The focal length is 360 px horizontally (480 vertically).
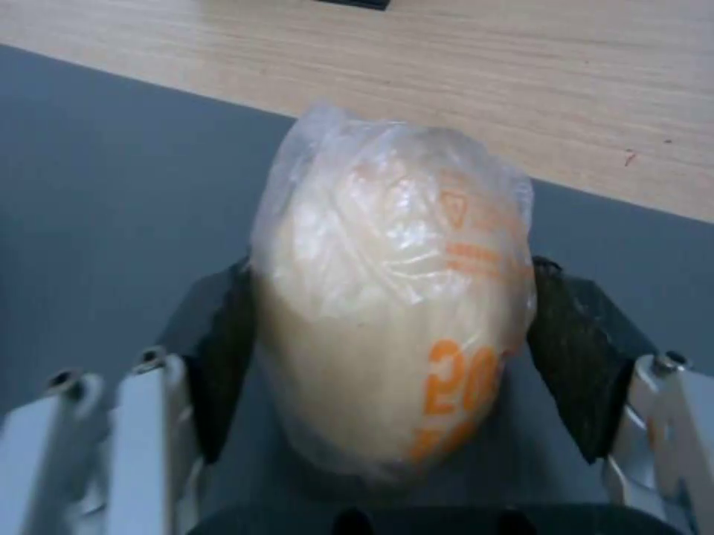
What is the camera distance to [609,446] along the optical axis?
0.085m

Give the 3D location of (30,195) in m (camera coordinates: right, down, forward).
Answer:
(-0.157, -0.026, 0.173)

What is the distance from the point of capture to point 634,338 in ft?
0.273

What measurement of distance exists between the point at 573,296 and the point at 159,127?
20.9cm

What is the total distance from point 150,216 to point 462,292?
0.143 m

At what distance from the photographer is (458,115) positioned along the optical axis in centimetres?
20.2

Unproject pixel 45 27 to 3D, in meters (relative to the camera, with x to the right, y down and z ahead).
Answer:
(-0.242, -0.141, 0.280)

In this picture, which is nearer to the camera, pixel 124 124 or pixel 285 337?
pixel 285 337

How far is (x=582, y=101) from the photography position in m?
0.209

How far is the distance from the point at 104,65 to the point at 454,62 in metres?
0.236

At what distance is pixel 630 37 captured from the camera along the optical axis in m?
0.254

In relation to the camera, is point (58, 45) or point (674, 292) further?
point (58, 45)

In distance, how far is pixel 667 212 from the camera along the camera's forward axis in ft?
0.517

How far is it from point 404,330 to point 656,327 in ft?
0.336

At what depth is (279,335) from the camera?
10.2 cm

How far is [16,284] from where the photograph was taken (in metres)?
0.144

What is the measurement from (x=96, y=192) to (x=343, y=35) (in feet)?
0.582

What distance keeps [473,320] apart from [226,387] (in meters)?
0.063

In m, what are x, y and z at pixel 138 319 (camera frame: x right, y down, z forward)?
(-0.082, 0.014, 0.135)

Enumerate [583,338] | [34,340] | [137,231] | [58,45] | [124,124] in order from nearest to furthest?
[583,338] < [34,340] < [137,231] < [124,124] < [58,45]

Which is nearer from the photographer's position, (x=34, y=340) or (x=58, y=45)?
(x=34, y=340)

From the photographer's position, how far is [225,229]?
0.158 metres

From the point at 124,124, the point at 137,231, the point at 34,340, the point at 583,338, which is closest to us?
the point at 583,338
